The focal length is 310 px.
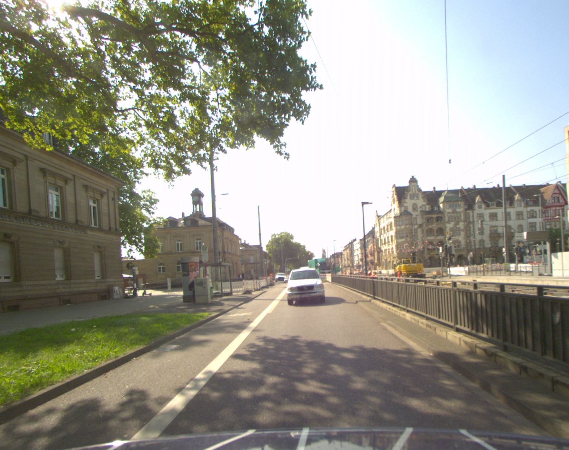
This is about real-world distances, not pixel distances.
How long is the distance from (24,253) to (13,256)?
0.50 m

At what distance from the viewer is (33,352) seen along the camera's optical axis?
7114mm

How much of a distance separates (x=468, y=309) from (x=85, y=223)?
25.1 m

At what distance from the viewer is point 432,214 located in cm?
7767

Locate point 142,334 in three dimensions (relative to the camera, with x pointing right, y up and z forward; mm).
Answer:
(-3874, -3044, 8371)

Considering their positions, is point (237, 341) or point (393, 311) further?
point (393, 311)

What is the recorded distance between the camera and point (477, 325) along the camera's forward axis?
4.38 meters

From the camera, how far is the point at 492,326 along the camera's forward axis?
3978 millimetres

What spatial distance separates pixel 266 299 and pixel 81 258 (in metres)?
12.9

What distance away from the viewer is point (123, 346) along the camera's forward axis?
285 inches

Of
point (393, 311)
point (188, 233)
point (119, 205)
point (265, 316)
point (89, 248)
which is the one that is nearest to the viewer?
point (393, 311)

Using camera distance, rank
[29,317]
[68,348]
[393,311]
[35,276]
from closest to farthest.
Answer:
1. [68,348]
2. [393,311]
3. [29,317]
4. [35,276]

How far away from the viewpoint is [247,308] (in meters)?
15.8

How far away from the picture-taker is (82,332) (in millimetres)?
9308

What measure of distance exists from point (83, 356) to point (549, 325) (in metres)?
8.09

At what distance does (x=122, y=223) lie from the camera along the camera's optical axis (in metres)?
32.1

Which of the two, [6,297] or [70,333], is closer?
[70,333]

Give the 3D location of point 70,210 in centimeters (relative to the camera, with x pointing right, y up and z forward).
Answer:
(-1407, 72, 2186)

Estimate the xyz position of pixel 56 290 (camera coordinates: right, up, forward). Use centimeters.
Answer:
(-1382, -413, 1937)

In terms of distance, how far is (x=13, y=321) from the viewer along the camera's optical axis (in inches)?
528

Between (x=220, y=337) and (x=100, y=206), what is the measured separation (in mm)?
21057

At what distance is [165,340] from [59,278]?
1675 cm

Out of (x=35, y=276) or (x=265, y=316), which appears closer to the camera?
(x=265, y=316)
